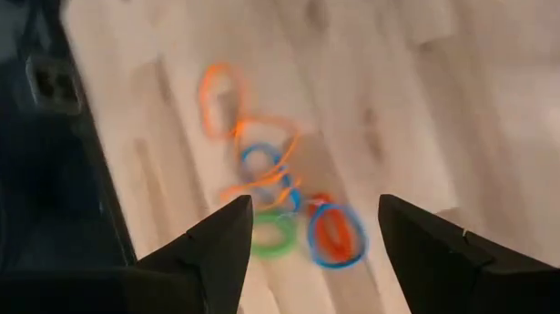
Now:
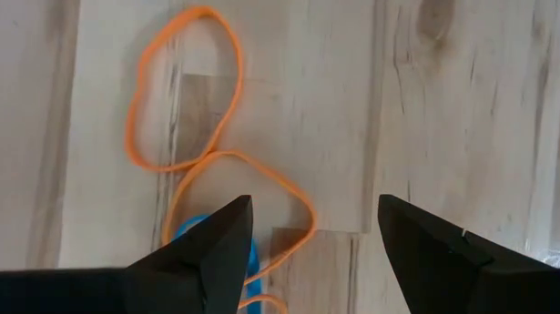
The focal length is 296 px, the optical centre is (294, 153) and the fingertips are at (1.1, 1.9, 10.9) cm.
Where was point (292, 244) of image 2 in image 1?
[289, 146]
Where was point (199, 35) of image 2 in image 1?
[221, 77]
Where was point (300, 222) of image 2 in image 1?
[291, 135]
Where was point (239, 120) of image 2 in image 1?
[247, 104]
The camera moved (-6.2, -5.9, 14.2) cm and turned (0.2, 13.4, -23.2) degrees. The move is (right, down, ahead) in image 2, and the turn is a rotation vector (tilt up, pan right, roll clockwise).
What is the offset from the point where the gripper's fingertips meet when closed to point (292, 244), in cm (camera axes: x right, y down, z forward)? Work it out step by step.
Match in image 1: (289, 146)
Lens distortion: small
With the camera's turn undone = (289, 146) rotated by (-0.2, -13.4, 23.2) degrees = (223, 131)
Shift in y = 131 - 244 = -113 px
Pixels from centre = 131 - 153 = -22 px
Depth = (focal length · move down - pixels from centre · move ahead) / shift = (296 · (-5.9) - (-22) · 14.2) / (-113) = (-1746.4 - (-312.4)) / (-113) = -1434 / (-113) = 12.7 cm
Right of the camera = (x - centre x) · depth / focal length = (292 - 294) · 12.7 / 296 = -0.1 cm
Down from the camera = (y - centre y) · depth / focal length = (244 - 153) · 12.7 / 296 = 3.9 cm
From the fingertips = (right, down, depth) - fingertips = (-0.1, 3.9, 12.7) - (1.1, 1.9, 10.9) = (-1.2, 2.0, 1.8) cm
Would closing now pinch that exact spot? no
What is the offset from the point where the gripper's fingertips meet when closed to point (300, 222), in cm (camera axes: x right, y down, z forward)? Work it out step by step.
Match in image 1: (291, 135)
Lens distortion: small
With the camera's turn undone = (291, 135) rotated by (-0.2, -13.4, 23.2) degrees = (230, 122)
Shift in y = 122 - 222 = -100 px
Pixels from centre = 122 - 153 = -31 px
Depth = (focal length · move down - pixels from centre · move ahead) / shift = (296 · (-5.9) - (-31) · 14.2) / (-100) = (-1746.4 - (-440.2)) / (-100) = -1306.2 / (-100) = 13.1 cm
Right of the camera = (x - centre x) · depth / focal length = (300 - 294) · 13.1 / 296 = 0.3 cm
Down from the camera = (y - centre y) · depth / focal length = (222 - 153) · 13.1 / 296 = 3.1 cm
From the fingertips = (right, down, depth) - fingertips = (0.3, 3.1, 13.1) - (1.1, 1.9, 10.9) = (-0.8, 1.2, 2.2) cm
Would closing now pinch that exact spot? no
